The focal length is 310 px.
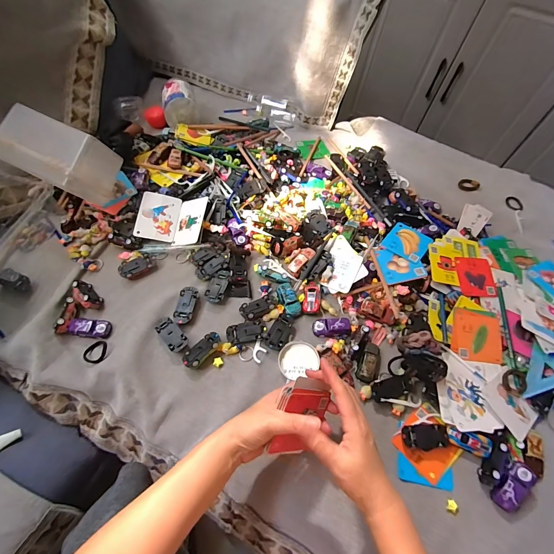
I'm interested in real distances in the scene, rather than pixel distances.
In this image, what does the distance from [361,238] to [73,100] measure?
0.70m

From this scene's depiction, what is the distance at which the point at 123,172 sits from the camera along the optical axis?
2.119 ft

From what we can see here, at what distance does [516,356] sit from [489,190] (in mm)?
411

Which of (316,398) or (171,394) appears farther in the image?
(171,394)

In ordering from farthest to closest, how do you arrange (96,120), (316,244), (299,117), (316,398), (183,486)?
(299,117)
(96,120)
(316,244)
(316,398)
(183,486)

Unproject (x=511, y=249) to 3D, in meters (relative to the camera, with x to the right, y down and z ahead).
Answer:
(0.480, -0.057, 0.628)

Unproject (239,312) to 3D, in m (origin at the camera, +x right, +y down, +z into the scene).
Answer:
(-0.062, 0.060, 0.515)

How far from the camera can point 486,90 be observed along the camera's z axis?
108.0cm

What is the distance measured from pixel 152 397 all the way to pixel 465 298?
21.10 inches

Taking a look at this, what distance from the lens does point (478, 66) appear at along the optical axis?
1.04 meters

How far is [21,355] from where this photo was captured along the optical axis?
0.48 metres

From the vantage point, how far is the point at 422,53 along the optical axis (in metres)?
1.09

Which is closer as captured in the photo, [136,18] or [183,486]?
[183,486]

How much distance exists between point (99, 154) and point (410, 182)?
651 millimetres

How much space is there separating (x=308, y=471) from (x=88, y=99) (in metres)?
0.87

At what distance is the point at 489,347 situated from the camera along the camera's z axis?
0.52m

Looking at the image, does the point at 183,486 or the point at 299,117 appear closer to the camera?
the point at 183,486

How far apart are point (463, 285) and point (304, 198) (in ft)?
1.15

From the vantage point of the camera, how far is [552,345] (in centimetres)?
50.8

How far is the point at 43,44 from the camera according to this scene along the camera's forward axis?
0.62 meters

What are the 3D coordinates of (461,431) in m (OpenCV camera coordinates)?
(0.259, 0.217, 0.429)

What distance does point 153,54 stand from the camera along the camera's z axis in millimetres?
888

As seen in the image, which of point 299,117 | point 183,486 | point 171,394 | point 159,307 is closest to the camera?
point 183,486
